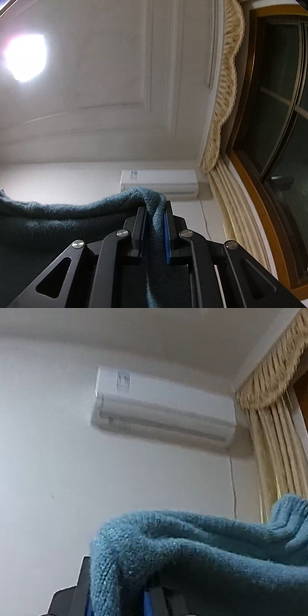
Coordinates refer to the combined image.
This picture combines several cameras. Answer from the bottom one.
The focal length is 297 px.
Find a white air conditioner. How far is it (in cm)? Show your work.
Position in the image: (162, 418)
Endpoints: (159, 440), (170, 380)
Size in the image = sqrt((170 - 159)**2 + (440 - 380)**2) = 61 px
Real size ~ 34.8 cm
Distance from the camera = focal length * real size / size in the image = 297 * 34.8 / 61 = 169.4 cm
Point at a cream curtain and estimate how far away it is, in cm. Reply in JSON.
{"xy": [279, 448], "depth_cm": 147.8}
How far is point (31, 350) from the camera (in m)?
1.704
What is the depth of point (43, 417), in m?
1.546
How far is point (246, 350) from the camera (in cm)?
164.1
